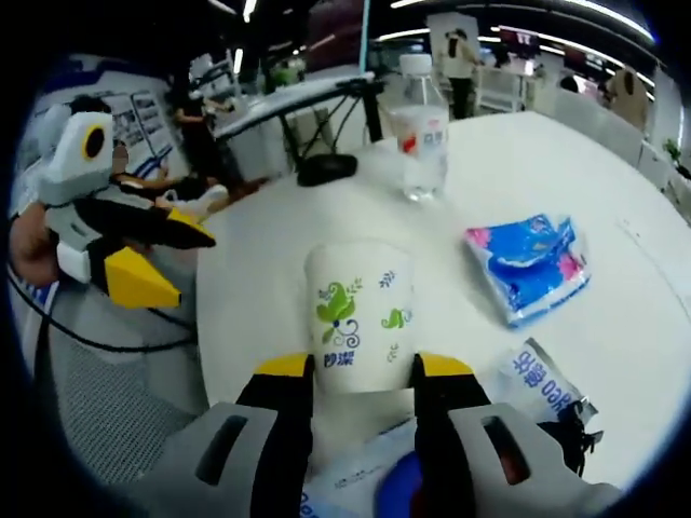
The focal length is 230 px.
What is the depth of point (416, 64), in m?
0.156
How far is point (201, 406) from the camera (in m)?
0.141
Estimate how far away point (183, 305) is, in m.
0.216
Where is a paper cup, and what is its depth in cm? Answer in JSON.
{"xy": [358, 280], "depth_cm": 11.2}
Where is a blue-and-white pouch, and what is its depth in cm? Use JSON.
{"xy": [533, 261], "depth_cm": 15.3}
